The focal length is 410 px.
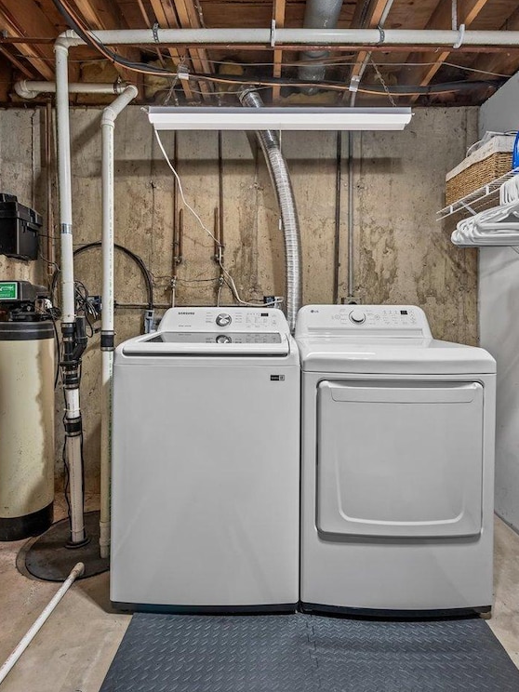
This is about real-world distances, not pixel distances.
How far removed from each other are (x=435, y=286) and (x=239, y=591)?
6.73 feet

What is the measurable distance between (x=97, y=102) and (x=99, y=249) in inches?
35.8

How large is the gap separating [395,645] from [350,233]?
2.10 m

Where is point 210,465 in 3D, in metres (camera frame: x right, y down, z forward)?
(-0.18, 0.45, 1.52)

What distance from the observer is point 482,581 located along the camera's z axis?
4.90 feet

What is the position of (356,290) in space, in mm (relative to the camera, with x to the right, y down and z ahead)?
(611, -344, 2581)

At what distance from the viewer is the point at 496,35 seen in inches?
75.2

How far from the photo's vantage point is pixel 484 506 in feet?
4.90

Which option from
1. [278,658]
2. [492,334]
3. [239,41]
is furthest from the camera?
[492,334]

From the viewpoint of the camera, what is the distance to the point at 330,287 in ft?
8.46

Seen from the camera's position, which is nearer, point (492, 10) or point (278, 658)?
point (278, 658)

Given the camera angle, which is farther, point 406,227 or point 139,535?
point 406,227

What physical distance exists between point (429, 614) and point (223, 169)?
98.9 inches

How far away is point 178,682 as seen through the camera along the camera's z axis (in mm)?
1265

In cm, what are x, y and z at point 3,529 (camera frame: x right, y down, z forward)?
(-129, 93, 206)

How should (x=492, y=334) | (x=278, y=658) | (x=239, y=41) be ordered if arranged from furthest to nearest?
(x=492, y=334) > (x=239, y=41) > (x=278, y=658)

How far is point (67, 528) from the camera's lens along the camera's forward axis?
216 cm

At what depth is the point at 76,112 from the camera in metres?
2.63

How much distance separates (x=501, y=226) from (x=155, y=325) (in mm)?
1879

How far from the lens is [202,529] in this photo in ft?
4.98

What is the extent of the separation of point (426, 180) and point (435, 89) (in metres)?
0.48

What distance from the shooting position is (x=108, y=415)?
183 cm
